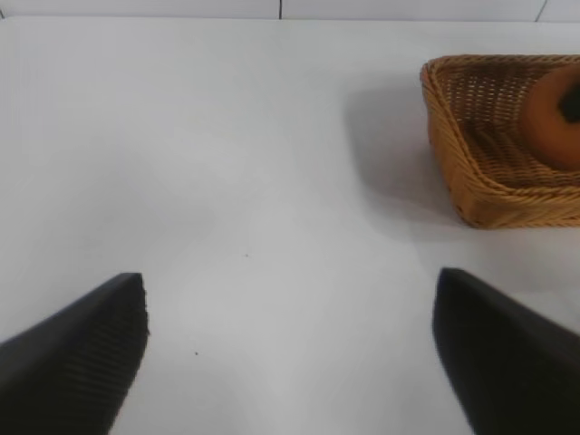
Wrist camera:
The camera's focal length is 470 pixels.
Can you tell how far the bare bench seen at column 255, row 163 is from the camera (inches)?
Roughly 19.7 in.
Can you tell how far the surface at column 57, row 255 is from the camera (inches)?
Roughly 16.4 in.
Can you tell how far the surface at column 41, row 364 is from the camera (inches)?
Roughly 3.0 in.
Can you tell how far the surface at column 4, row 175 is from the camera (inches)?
Roughly 18.6 in.
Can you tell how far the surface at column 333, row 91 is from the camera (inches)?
Roughly 23.1 in.
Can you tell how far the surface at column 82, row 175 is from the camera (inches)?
Roughly 18.8 in.
